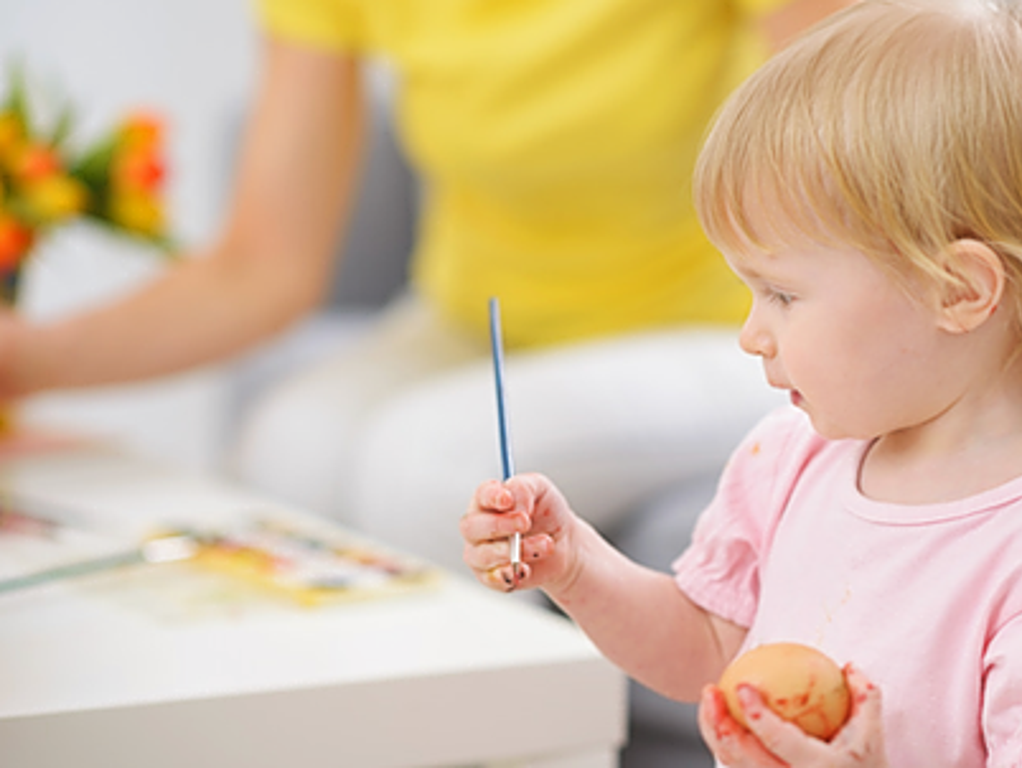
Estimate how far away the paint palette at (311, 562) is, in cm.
174.9
